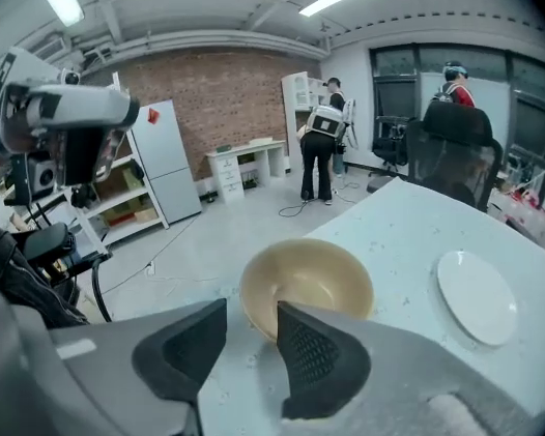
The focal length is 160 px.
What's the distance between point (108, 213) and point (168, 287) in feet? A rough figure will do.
~6 feet

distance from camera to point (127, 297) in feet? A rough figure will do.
~3 feet

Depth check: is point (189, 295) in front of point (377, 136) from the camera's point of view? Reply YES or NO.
YES

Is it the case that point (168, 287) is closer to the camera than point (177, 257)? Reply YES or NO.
YES

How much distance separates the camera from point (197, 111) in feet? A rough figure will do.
~7 feet

